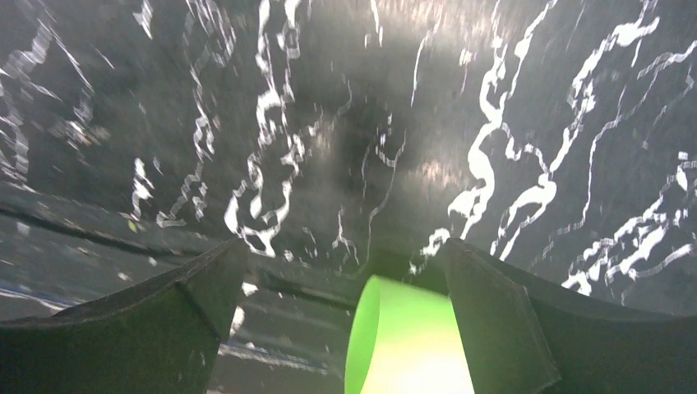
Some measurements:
What distance separates pixel [269, 220] from the camera?
roughly 24.7 centimetres
I want to know how far pixel [640, 147] is from the camera.
roughly 21.8 centimetres
Need the closer of pixel [217, 56] and pixel [77, 364] to the camera.
pixel [77, 364]
Guess how far pixel [545, 89] is from the lens.
roughly 20.7 centimetres
I'd like to know how much farther pixel [625, 277] is than pixel [175, 279] from where the camera is.
roughly 15.3 centimetres
Give an estimate of the distance between pixel [625, 277] and pixel [545, 89].
roughly 15.4 centimetres
